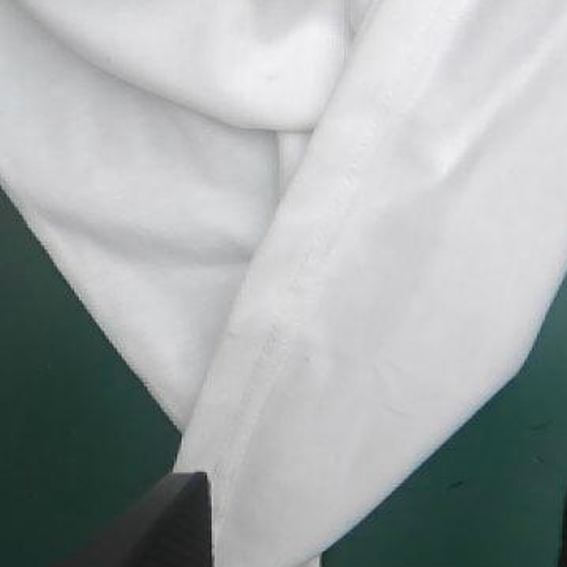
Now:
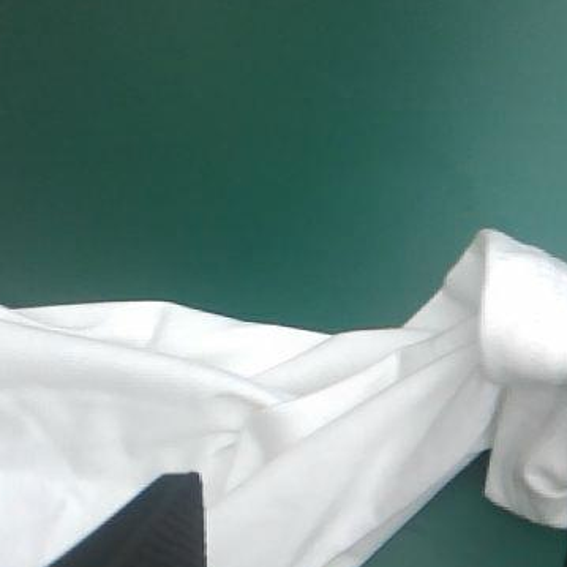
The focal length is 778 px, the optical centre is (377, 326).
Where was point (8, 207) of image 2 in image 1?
out of view
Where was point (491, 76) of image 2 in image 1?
out of view
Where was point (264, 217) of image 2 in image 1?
out of view
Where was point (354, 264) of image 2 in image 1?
out of view
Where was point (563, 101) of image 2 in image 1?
out of view
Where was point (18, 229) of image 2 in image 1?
out of view
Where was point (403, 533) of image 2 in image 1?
out of view
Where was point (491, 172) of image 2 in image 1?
out of view
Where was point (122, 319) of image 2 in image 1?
out of view
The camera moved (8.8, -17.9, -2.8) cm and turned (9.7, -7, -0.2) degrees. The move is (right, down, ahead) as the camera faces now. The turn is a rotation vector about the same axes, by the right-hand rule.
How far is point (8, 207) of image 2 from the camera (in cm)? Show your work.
In image 1: out of view, so can't triangulate
Estimated depth ≈ 32.6 cm
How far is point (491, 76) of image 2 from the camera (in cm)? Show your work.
In image 1: out of view, so can't triangulate
Estimated depth ≈ 28.5 cm
